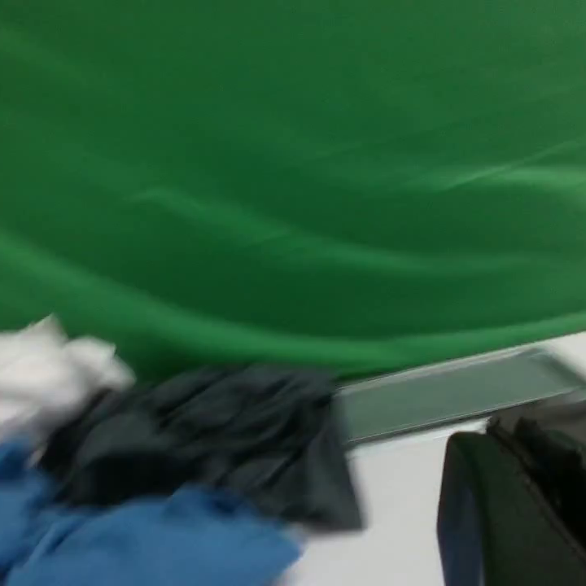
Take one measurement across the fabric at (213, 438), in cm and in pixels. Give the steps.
True size ≈ 21.9 cm
Endpoints: (66, 424), (343, 451)
Apparent size = √((343 − 66)² + (451 − 424)²) = 278 px
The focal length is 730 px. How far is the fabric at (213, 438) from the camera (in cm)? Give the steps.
Depth = focal length × true size / apparent size = 730 × 21.9 / 278 = 57.5 cm
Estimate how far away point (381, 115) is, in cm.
63.7
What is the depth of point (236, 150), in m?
0.636
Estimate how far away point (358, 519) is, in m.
0.485
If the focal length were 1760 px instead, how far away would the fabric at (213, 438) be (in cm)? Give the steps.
Depth = focal length × true size / apparent size = 1760 × 21.9 / 278 = 138.6 cm
